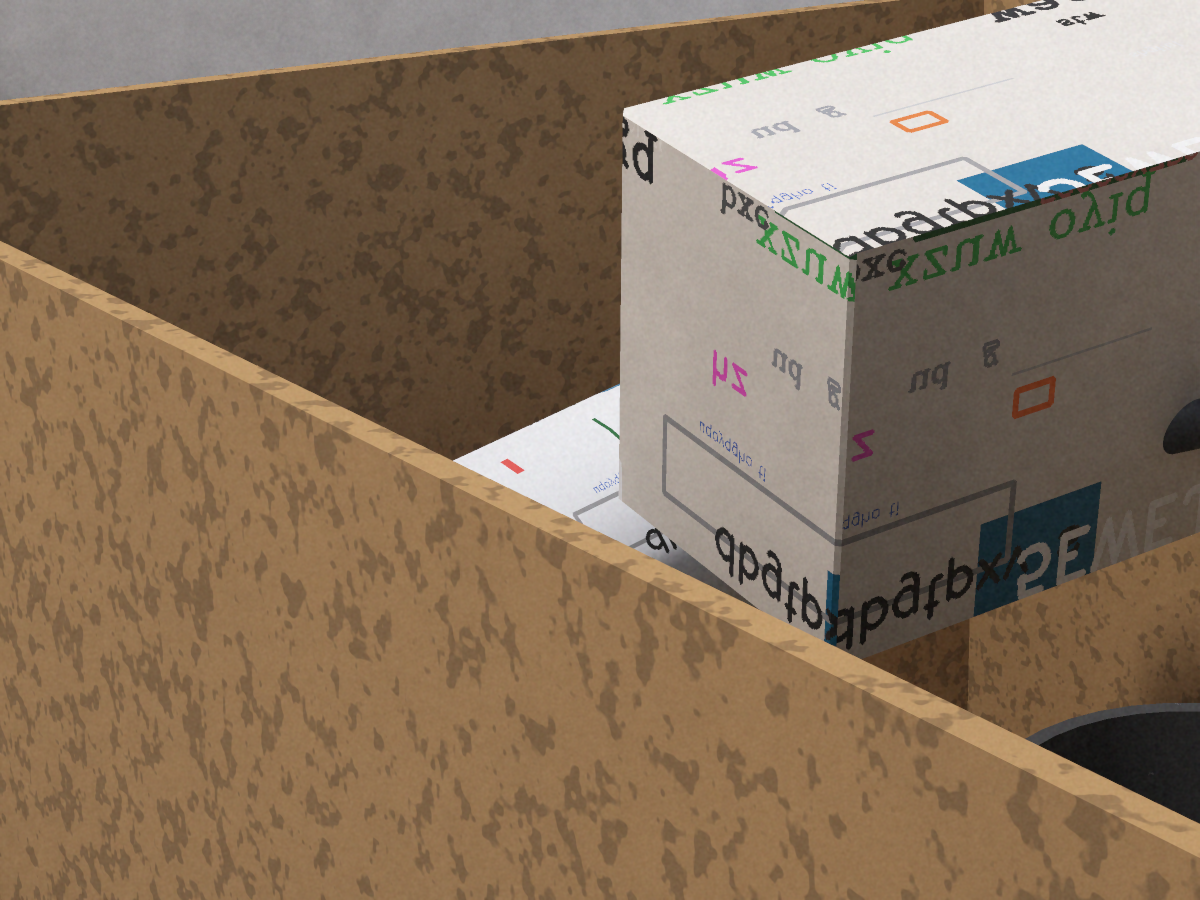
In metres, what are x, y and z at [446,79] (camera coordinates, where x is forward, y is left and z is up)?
(0.657, 0.032, 0.078)

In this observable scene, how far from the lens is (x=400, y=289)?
66.3 cm

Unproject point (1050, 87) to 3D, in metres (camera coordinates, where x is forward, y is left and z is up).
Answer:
(0.523, -0.076, 0.061)

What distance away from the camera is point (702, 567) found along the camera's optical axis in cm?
56.5

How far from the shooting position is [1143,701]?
2.375 feet

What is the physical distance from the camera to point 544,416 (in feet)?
2.268

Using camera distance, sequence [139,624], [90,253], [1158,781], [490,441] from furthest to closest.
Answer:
[490,441], [90,253], [1158,781], [139,624]

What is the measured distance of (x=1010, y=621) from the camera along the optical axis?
76.2 centimetres

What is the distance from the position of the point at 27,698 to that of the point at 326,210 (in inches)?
6.91

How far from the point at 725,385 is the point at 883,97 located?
0.184 ft

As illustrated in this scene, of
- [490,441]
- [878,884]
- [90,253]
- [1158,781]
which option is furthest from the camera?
[490,441]

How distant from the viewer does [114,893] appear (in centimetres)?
48.4

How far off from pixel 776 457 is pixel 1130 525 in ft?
0.231

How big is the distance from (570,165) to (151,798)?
251mm

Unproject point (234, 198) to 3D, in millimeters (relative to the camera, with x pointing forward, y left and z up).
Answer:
(637, 75, 52)

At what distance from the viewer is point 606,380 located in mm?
698

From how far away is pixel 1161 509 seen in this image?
53.5cm

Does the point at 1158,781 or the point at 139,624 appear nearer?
the point at 139,624

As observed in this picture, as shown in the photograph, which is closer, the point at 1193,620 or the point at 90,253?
the point at 90,253

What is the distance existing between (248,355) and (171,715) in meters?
0.204

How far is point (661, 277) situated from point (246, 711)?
4.92 inches

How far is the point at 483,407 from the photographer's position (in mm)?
682

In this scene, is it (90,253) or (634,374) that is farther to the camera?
(90,253)
